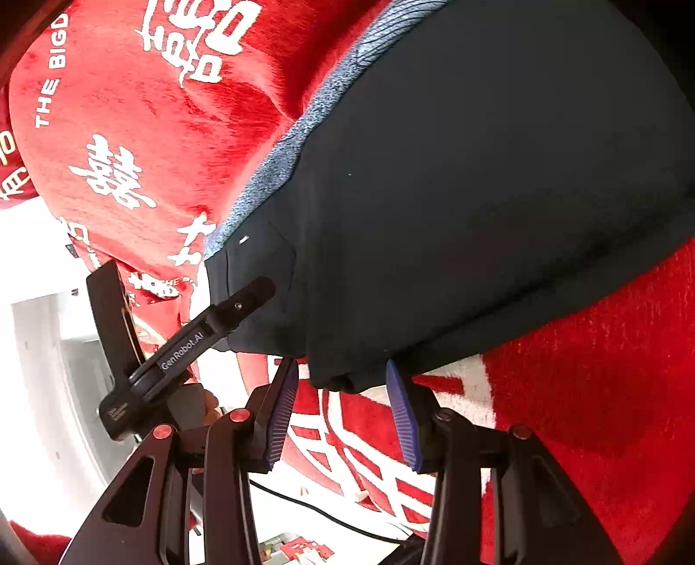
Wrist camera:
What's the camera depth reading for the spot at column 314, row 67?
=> 198 mm
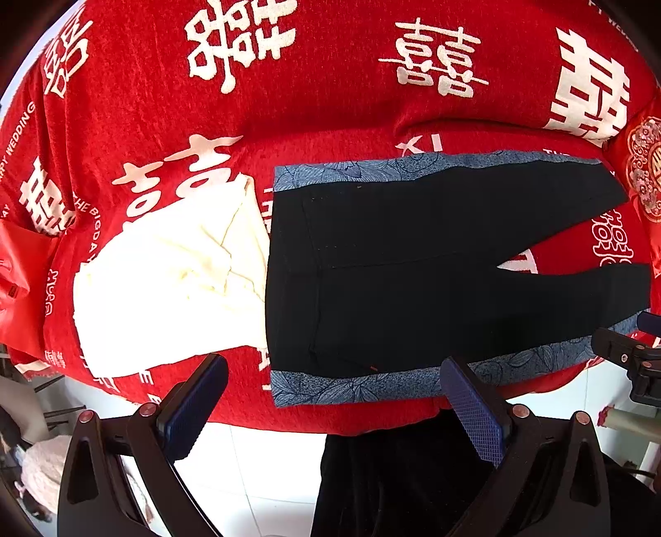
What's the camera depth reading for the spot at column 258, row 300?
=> 331 mm
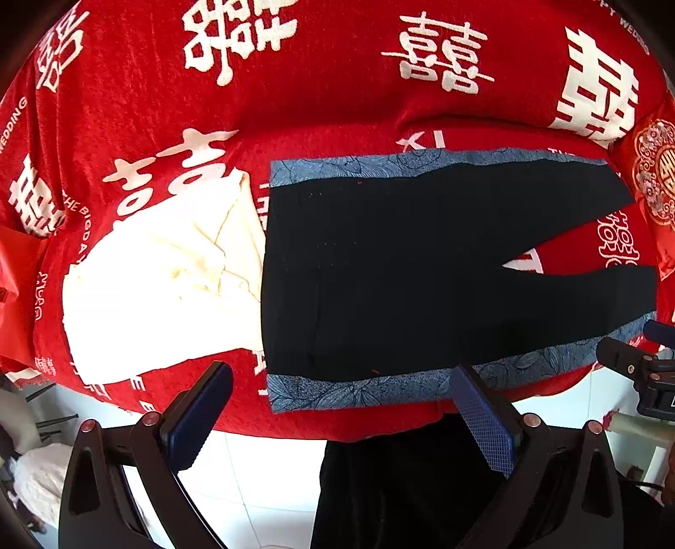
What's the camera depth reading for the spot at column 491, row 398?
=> 77 mm
